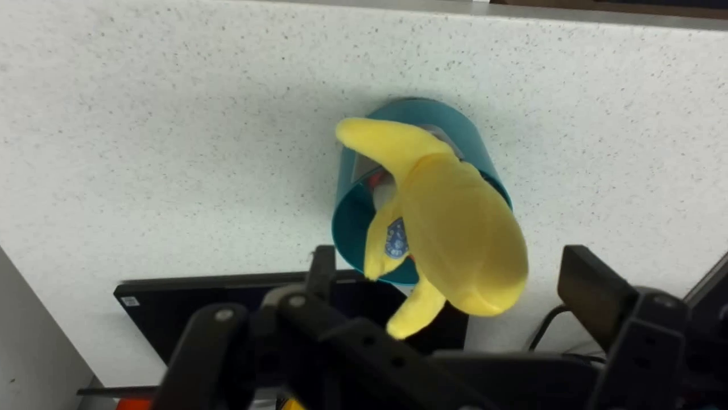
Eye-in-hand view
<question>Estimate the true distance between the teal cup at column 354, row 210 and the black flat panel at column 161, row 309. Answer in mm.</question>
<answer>276</answer>
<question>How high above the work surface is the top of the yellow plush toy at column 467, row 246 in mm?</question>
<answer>171</answer>
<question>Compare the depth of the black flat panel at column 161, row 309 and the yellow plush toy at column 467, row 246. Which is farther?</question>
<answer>black flat panel</answer>
